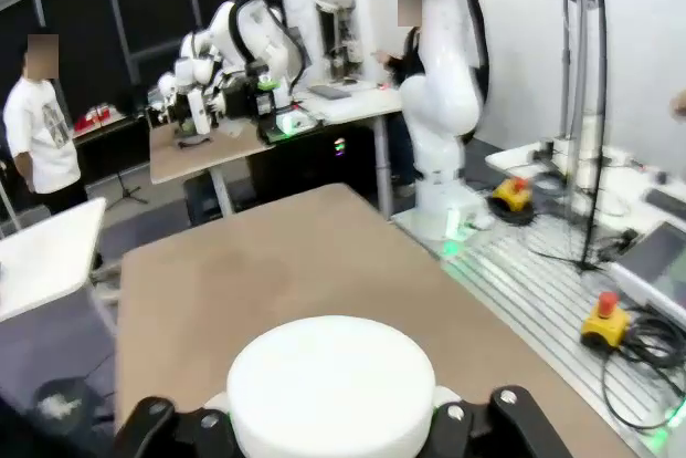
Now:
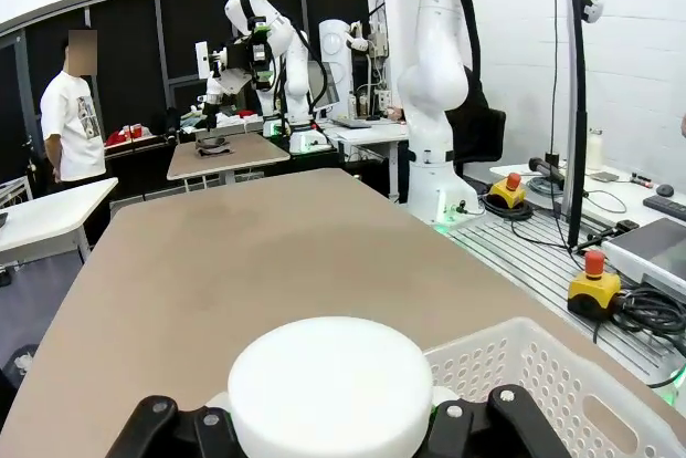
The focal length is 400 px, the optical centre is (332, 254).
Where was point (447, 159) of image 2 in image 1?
[457, 177]
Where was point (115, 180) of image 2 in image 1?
[102, 203]
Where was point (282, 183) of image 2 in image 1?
[290, 213]
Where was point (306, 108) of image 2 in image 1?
[285, 90]
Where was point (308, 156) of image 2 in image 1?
[293, 139]
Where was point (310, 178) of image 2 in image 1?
[319, 205]
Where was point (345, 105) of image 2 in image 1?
[318, 68]
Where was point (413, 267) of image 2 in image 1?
[455, 350]
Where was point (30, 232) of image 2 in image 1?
[34, 291]
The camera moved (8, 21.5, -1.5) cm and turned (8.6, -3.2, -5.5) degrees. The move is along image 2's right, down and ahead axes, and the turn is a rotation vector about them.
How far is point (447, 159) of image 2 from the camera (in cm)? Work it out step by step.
In image 1: (457, 177)
Lens distortion: small
Corrected for the turn = (457, 177) rotated by (-8.6, 3.2, 5.5) degrees = (484, 250)
Disparity in y = 250 - 159 = 91 px
Pixels from centre = 250 - 254 = -4 px
Depth = (focal length × move down - pixels from centre × move ahead) / disparity = (400 × 21.5 - (-4) × (-1.5)) / 91 = (8600 - 6) / 91 = 8594 / 91 = 94.4 cm
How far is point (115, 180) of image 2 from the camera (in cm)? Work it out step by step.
In image 1: (102, 203)
Lens distortion: too large to triangulate
Depth by eye ≈ 130.1 cm
